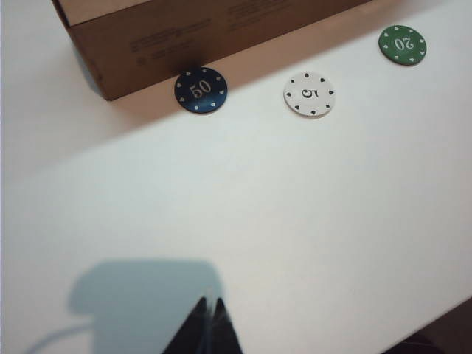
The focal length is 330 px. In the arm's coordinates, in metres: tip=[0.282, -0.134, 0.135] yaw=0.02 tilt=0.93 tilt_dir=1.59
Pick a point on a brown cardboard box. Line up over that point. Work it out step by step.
Brown cardboard box: pixel (135, 43)
Going straight down, the gripper lands at: (223, 321)
Gap right in the image ≈ -0.058 m
Gap up in the image ≈ 0.152 m
Image right, in the arm's axes = (cos(yaw), sin(yaw)) = (cos(0.02), sin(0.02)) = (1.000, 0.020)
Image up, in the arm's axes = (-sin(yaw), cos(yaw)) = (-0.020, 1.000)
Move = gap right * image right + gap up * image up = -0.058 * (1.000, 0.020) + 0.152 * (-0.020, 1.000) = (-0.061, 0.151) m
Goal = tip + move = (0.282, -0.134) + (-0.061, 0.151) = (0.221, 0.017) m
Distance to move = sqrt((-0.061)^2 + 0.151^2) = 0.163 m
Lined up before the move (within 0.02 m)? 0.163 >= 0.02, so no
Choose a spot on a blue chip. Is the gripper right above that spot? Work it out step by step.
Blue chip: pixel (200, 88)
Going straight down, the gripper lands at: (223, 321)
Gap right in the image ≈ -0.023 m
Gap up in the image ≈ 0.153 m
Image right, in the arm's axes = (cos(yaw), sin(yaw)) = (cos(0.02), sin(0.02)) = (1.000, 0.020)
Image up, in the arm's axes = (-sin(yaw), cos(yaw)) = (-0.020, 1.000)
Move = gap right * image right + gap up * image up = -0.023 * (1.000, 0.020) + 0.153 * (-0.020, 1.000) = (-0.026, 0.153) m
Goal = tip + move = (0.282, -0.134) + (-0.026, 0.153) = (0.256, 0.019) m
Distance to move = sqrt((-0.026)^2 + 0.153^2) = 0.155 m
Lined up (within 0.02 m)? 0.155 >= 0.02, so no
